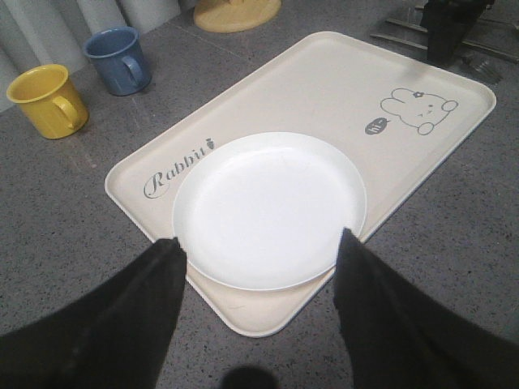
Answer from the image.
[INFO] the white plate real width: 18.1 cm.
